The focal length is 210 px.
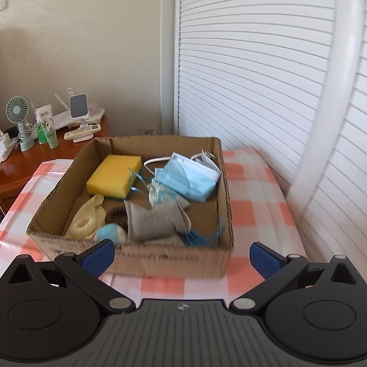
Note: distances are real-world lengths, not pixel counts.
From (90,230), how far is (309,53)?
0.45 m

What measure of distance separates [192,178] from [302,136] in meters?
0.23

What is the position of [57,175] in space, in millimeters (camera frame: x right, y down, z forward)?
(-283, -21, 413)

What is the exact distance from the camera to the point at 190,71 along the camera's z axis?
72.6cm

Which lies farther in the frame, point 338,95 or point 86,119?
point 86,119

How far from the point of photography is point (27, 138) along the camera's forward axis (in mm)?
616

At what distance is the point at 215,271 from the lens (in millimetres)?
225

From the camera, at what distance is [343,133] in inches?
9.11

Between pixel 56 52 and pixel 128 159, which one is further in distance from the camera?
pixel 56 52

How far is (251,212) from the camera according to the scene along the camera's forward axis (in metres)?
0.34

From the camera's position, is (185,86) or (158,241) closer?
(158,241)

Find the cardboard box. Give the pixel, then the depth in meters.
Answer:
[173,257], 0.205 meters

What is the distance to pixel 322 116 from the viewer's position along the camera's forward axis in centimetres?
25.5

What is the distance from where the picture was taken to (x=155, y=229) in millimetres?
252

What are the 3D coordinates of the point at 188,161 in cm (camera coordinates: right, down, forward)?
(0.8, -3.5, 32.8)

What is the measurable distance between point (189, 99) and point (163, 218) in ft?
2.16

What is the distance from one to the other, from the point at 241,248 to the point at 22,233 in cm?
37.2

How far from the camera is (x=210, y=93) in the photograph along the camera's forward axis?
637mm
